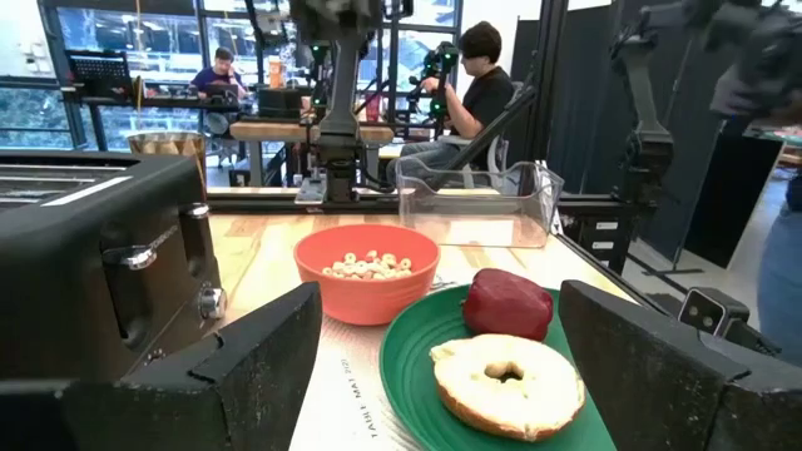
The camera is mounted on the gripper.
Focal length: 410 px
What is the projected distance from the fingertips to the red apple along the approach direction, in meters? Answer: 0.211
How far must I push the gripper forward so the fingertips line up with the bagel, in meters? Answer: 0.118
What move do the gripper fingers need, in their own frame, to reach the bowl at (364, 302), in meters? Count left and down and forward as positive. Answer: (0.048, 0.131, 0.226)
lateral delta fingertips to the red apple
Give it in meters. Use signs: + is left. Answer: -0.078
